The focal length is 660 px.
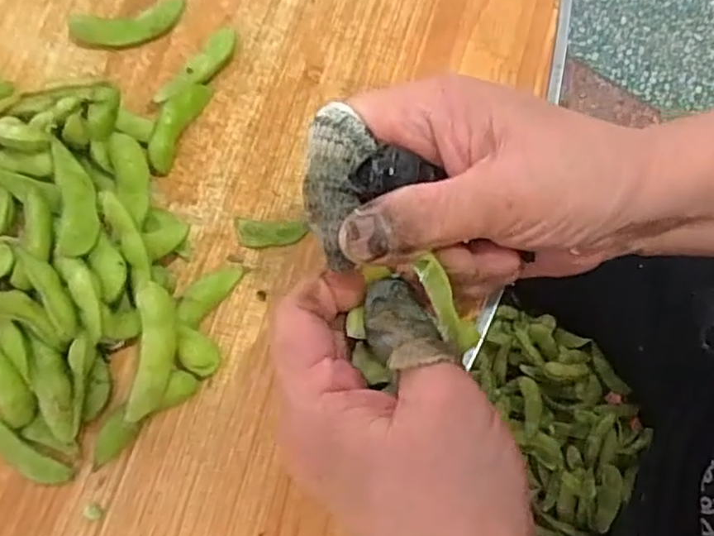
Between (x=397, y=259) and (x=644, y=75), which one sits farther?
(x=644, y=75)

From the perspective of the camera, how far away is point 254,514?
0.863 feet

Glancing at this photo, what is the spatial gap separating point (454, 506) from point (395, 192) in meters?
0.101

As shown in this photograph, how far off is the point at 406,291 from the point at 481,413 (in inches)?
2.14

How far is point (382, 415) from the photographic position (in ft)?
0.664

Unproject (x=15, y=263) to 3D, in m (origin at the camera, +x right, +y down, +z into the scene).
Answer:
(-0.133, 0.000, 0.280)

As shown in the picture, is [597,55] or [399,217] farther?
[597,55]

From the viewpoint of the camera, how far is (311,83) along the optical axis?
0.329 metres

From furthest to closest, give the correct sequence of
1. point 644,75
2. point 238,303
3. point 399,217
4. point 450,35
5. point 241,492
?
point 644,75 → point 450,35 → point 238,303 → point 241,492 → point 399,217

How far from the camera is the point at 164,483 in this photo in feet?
0.891

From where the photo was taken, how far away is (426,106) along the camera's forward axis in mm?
227

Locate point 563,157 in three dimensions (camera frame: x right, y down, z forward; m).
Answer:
(0.068, -0.036, 0.213)

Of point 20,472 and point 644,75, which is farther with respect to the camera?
point 644,75

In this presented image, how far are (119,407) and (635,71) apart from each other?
3.538 ft

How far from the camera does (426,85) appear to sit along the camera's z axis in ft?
0.752

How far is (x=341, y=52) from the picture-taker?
33.4cm

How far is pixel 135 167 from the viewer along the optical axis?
30.6cm

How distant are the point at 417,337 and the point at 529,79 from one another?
0.536ft

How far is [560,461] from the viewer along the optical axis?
0.454 meters

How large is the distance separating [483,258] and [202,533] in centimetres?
15.7

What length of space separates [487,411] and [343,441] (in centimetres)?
4.5

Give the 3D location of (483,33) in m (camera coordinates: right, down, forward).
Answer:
(0.062, -0.112, 0.328)

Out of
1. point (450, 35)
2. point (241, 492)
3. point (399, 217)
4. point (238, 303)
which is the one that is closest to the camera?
point (399, 217)
